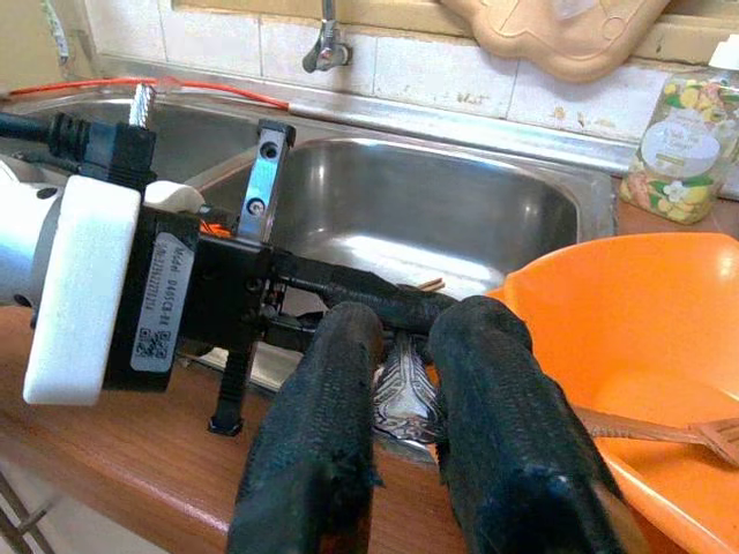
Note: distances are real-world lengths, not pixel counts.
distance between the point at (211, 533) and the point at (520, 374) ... 166 mm.
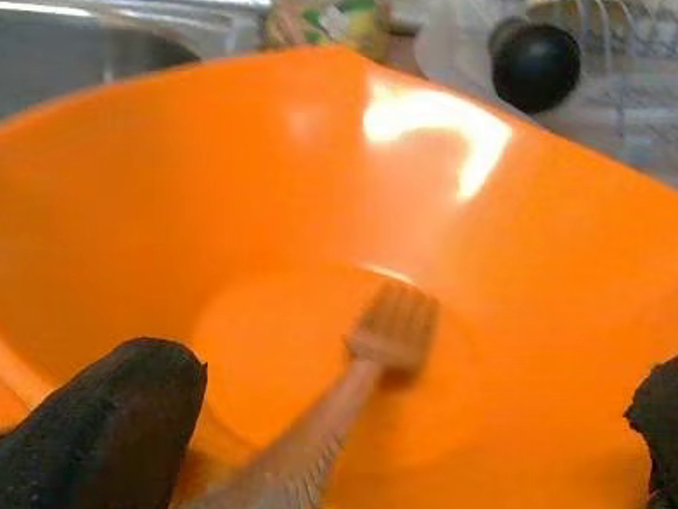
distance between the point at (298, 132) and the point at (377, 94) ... 32 mm.
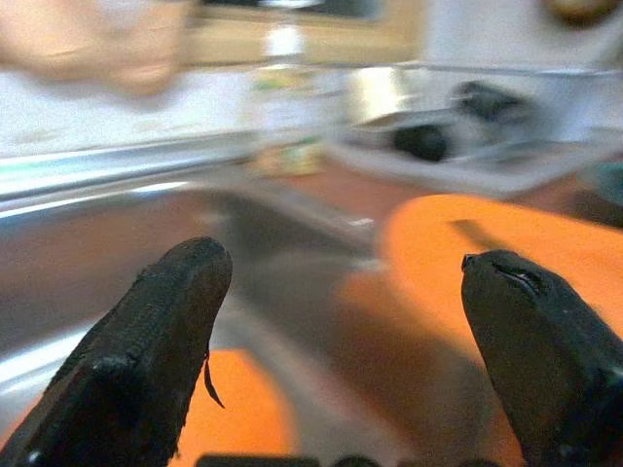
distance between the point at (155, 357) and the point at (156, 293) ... 13 mm.
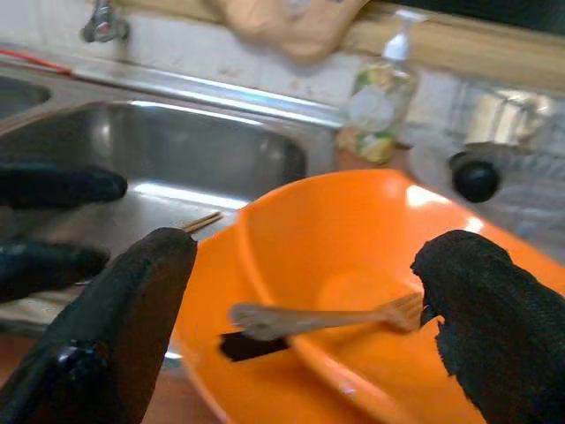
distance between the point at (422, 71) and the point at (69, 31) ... 589 mm.
